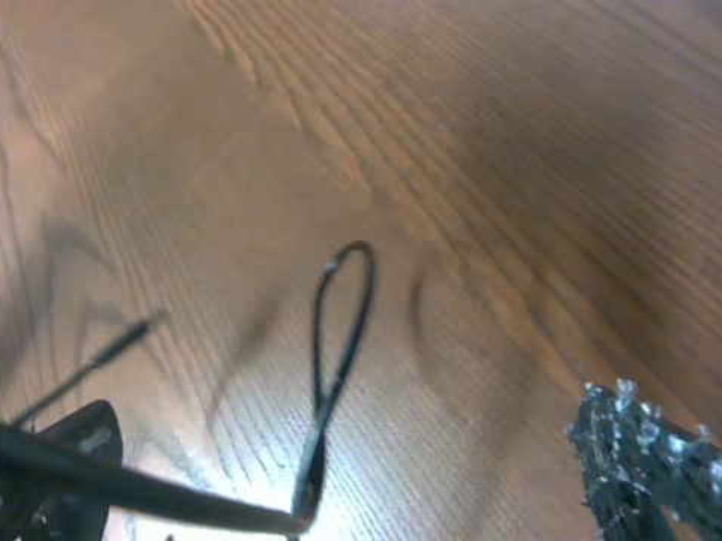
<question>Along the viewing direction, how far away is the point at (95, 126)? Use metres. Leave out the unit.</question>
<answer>0.444</answer>
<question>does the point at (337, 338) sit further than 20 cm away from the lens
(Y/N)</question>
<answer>Y</answer>
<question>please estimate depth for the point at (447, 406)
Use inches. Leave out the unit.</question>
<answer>10.3</answer>
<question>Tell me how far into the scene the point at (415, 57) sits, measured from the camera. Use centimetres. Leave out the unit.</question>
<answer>36.4</answer>
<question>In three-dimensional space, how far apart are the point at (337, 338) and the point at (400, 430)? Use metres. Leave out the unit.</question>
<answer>0.065</answer>
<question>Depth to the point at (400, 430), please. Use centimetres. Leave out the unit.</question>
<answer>26.4</answer>
